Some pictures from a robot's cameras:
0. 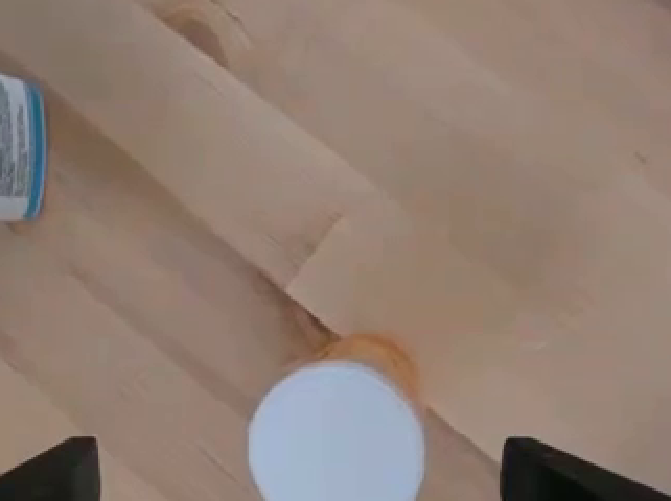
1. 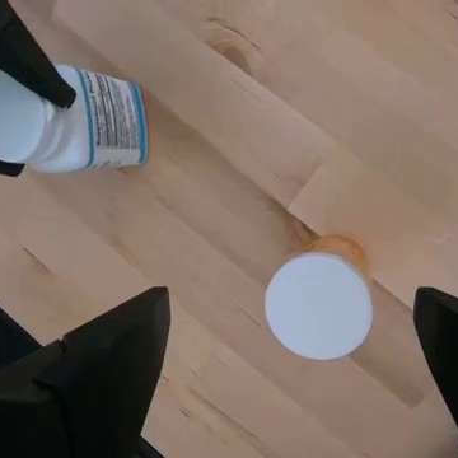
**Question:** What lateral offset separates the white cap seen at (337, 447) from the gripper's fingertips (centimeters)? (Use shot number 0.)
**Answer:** 1.3 centimeters right

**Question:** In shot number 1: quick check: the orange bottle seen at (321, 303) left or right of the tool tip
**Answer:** right

